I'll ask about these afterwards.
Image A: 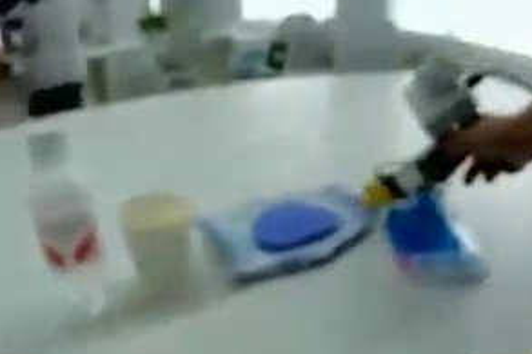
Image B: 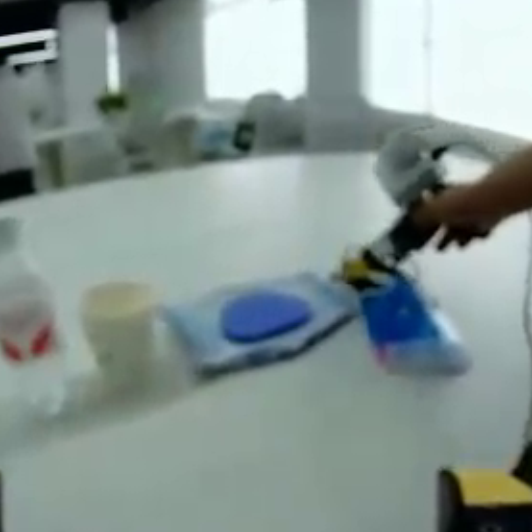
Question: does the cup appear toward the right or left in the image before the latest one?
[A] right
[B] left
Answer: B

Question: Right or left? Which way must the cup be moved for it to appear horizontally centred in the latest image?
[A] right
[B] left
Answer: A

